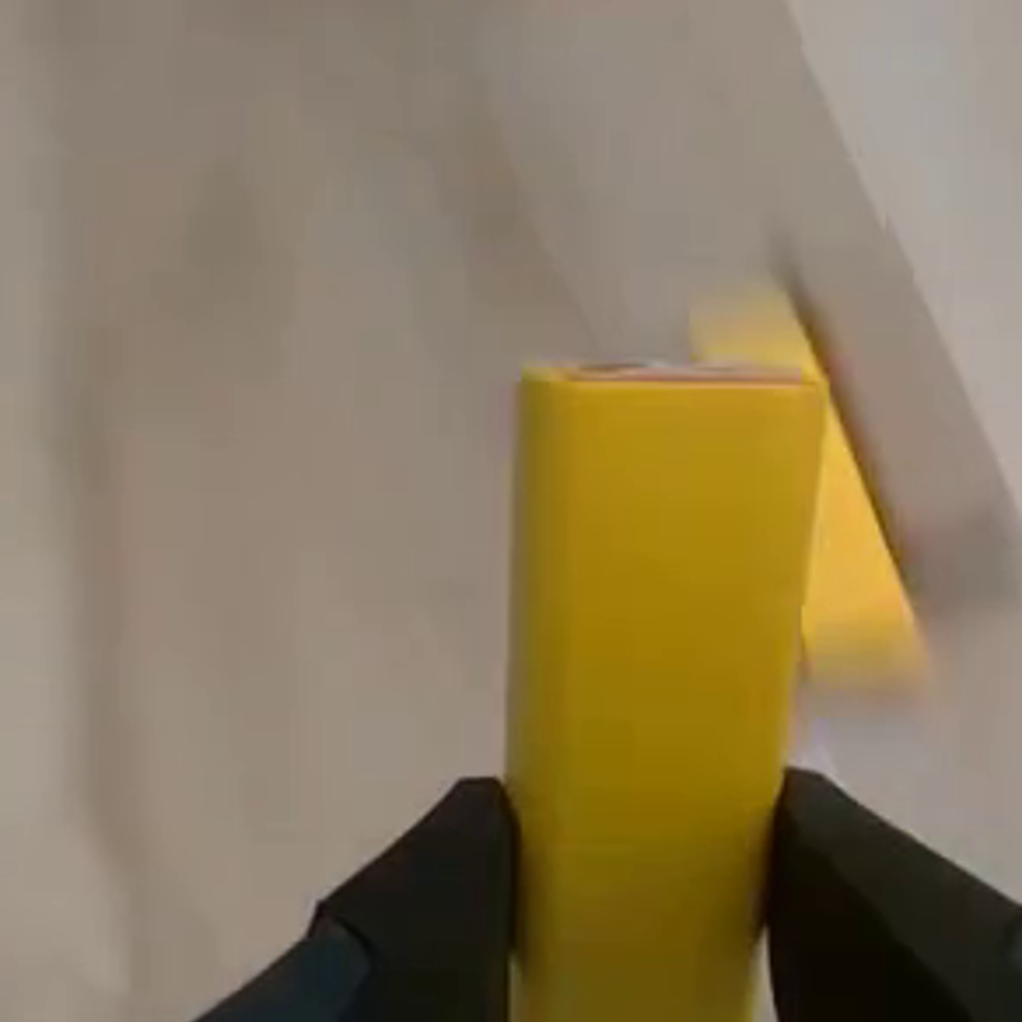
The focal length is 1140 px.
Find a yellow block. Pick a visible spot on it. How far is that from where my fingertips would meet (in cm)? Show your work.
Where the fingertips would meet: pixel (637, 819), depth ≈ 10.9 cm
Yellow block: pixel (666, 460), depth ≈ 8.7 cm
Ahead = object depth - fingertip depth = 8.7 - 10.9 = -2.2 cm
Right of the fingertips ≈ 0.0 cm
Down from the fingertips ≈ -3.1 cm
Distance = √(ahead² + right² + down²) = √((-2.2)² + 0.0² + (-3.1)²) = 3.8 cm
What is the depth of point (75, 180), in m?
0.296
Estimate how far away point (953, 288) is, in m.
0.250
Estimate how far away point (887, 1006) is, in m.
0.070
